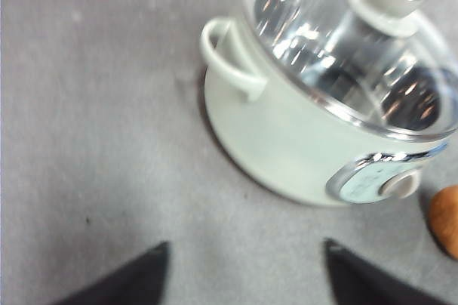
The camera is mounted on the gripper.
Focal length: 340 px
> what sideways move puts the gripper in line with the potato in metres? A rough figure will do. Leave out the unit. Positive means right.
0.23
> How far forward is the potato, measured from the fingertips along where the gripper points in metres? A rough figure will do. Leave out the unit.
0.23
